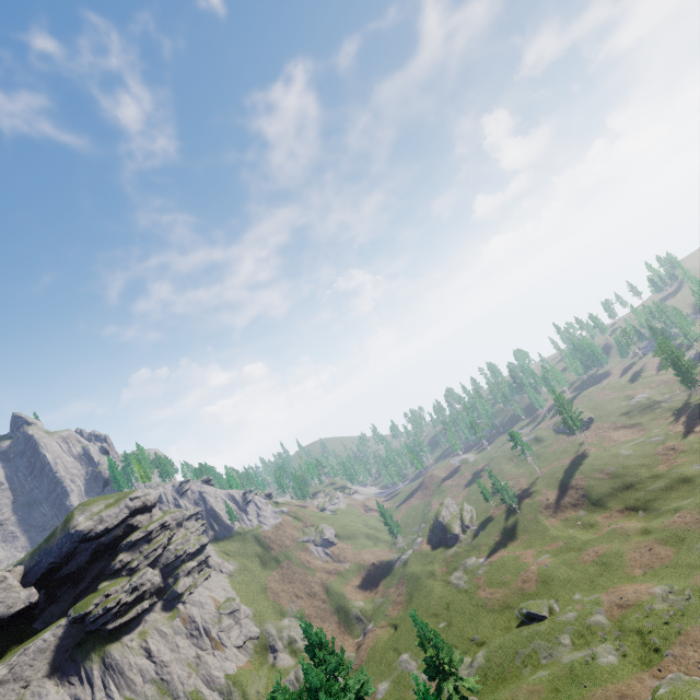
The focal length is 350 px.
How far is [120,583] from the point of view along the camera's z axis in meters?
62.7

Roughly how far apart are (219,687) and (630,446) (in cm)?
8831

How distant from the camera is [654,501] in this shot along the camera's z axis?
5534 centimetres

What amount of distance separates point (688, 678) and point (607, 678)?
1039 cm

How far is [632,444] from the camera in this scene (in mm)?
72812

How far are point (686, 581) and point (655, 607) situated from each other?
522cm

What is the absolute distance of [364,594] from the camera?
249 feet

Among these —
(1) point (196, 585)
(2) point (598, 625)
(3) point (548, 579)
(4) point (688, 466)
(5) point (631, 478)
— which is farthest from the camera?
(1) point (196, 585)

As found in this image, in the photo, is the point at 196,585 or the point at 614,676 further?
the point at 196,585

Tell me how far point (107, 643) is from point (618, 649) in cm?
7272

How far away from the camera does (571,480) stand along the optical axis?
71.9m

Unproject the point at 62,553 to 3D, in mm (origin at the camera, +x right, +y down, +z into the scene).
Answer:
(-50398, 35807, 61438)

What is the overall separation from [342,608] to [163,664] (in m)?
32.7

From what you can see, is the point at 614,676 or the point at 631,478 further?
the point at 631,478

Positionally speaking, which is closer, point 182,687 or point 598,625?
point 598,625

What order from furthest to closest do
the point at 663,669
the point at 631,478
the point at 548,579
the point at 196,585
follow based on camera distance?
1. the point at 196,585
2. the point at 631,478
3. the point at 548,579
4. the point at 663,669

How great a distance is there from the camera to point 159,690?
182 feet

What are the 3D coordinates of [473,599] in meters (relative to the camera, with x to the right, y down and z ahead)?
(19.58, 39.76, 55.69)

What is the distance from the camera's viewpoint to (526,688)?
33125 mm

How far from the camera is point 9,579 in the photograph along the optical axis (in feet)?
187

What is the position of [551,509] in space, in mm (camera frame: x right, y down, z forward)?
(39711, 31317, 68875)

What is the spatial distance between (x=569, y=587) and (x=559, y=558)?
8877 mm

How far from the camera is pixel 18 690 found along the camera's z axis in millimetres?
49906
